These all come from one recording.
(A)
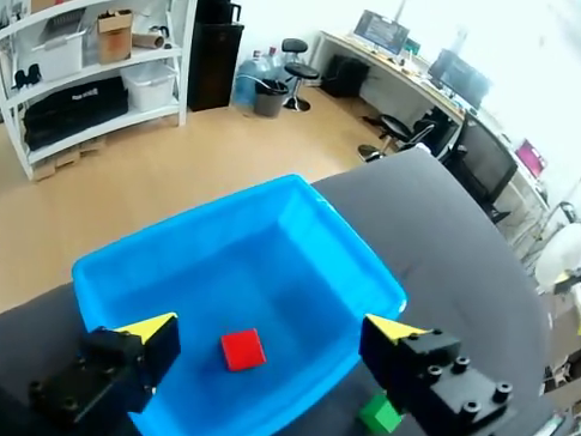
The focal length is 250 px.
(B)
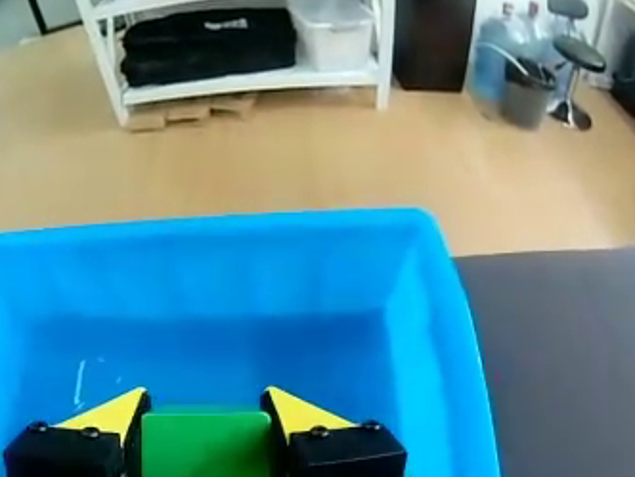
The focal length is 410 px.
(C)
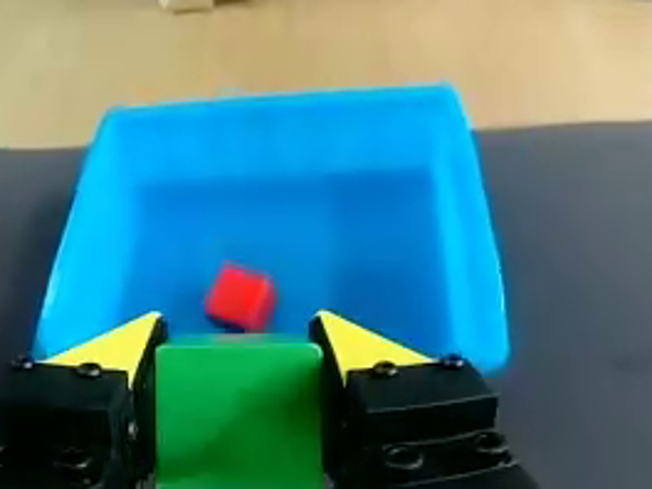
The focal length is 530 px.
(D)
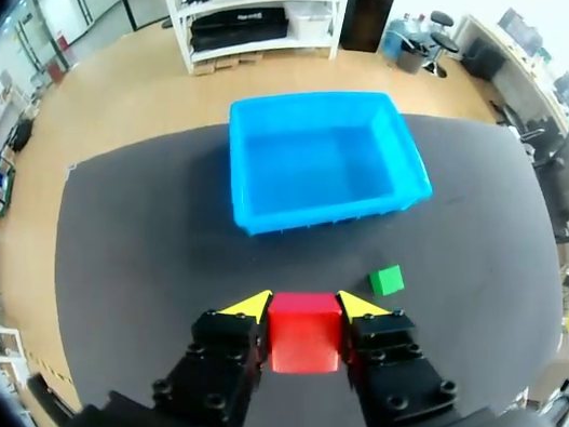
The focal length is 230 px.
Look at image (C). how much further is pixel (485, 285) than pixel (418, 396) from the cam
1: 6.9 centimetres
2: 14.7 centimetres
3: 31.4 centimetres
2
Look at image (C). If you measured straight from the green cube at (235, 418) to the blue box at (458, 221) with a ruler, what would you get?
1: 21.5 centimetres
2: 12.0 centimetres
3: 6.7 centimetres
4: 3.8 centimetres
1
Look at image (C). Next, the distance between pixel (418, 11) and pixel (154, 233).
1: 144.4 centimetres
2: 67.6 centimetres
1
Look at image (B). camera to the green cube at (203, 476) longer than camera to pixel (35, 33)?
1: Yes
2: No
2
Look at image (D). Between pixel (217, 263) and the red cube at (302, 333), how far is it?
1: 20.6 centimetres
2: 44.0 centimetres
1
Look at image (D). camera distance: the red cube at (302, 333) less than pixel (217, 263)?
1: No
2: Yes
2
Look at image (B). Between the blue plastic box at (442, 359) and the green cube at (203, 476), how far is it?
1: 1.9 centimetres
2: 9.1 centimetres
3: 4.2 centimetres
2
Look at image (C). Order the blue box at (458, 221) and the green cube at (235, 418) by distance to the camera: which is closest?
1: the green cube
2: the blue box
1
